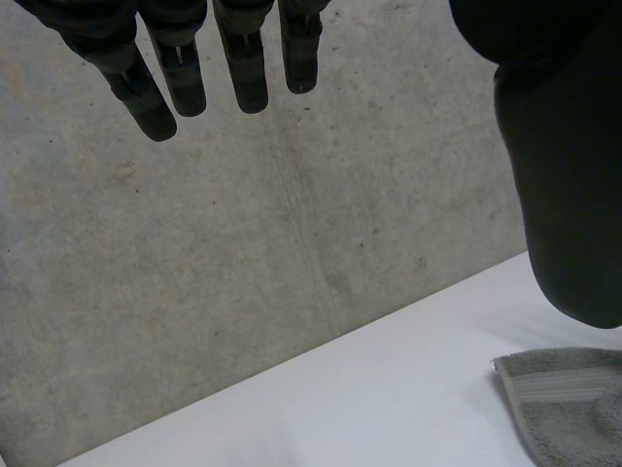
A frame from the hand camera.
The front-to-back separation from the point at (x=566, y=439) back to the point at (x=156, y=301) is 11.5 inches.
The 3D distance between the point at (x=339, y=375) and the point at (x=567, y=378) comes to 12.2 inches.
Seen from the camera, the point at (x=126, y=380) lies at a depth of 24.8 inches.
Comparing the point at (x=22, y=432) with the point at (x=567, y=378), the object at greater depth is the point at (x=22, y=432).
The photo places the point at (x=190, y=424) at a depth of 23.6 inches.
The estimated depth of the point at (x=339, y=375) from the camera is 23.6 inches.
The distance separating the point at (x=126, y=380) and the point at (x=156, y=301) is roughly 5.6 inches.
